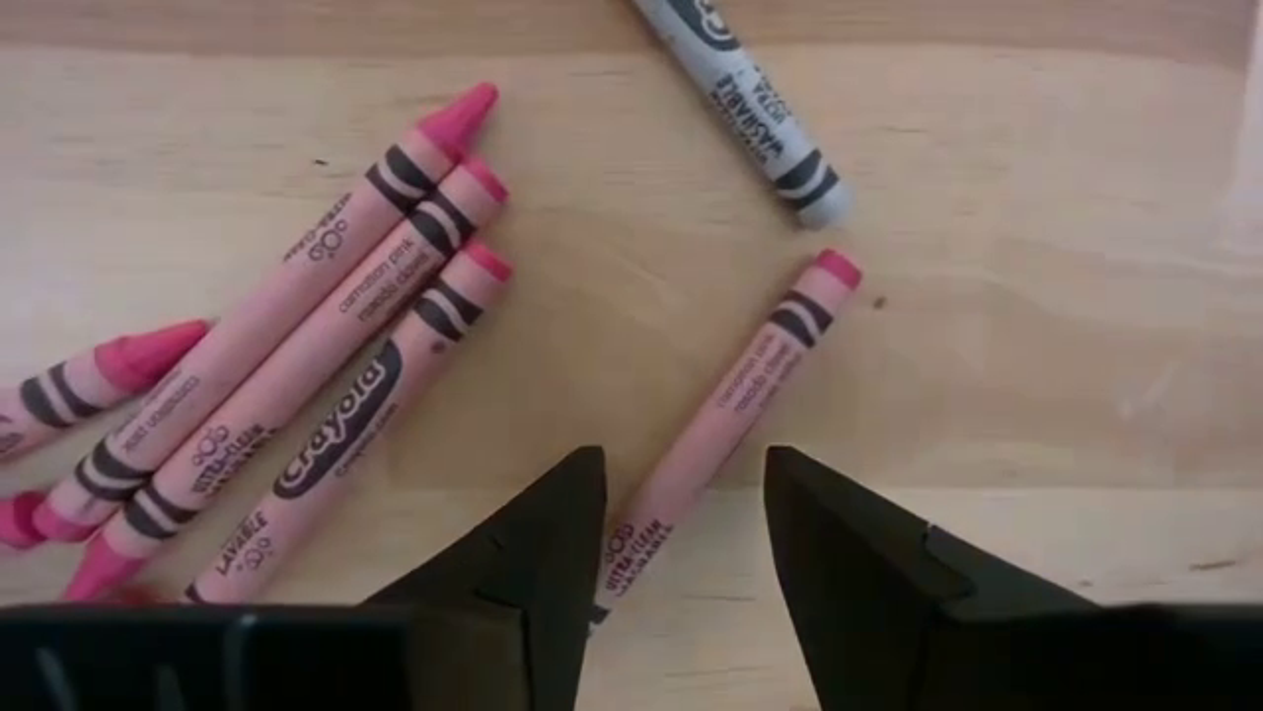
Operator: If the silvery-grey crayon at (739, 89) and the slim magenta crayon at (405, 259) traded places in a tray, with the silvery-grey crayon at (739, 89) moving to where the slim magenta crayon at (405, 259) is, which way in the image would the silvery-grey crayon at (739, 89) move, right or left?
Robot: left
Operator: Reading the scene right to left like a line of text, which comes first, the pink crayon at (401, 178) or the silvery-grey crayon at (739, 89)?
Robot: the silvery-grey crayon
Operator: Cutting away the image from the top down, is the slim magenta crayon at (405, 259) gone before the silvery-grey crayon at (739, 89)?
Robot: no
